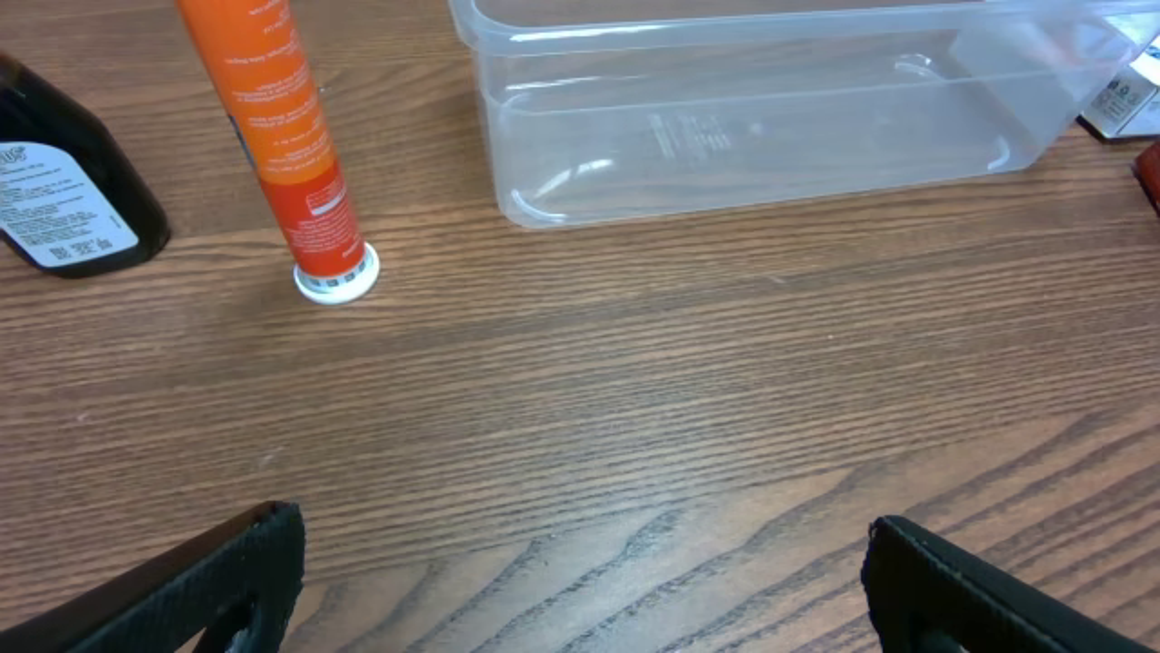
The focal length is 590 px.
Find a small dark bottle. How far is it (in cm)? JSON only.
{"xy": [82, 216], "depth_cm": 22.3}
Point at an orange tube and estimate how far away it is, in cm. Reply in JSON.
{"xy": [243, 29], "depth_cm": 15.5}
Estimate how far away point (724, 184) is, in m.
0.271
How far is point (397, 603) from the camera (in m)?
0.180
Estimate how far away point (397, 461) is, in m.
0.205
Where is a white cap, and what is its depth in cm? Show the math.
Location: (339, 289)
Endpoints: (300, 290), (379, 265)
Size in pixels = √((379 - 300)² + (290 - 265)²) = 83 px
Physical size ≈ 3.3 cm
Distance from the camera = focal length · physical size / size in pixels = 590 · 3.3 / 83 = 23.5 cm
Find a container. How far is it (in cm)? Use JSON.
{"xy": [671, 106], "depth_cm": 22.3}
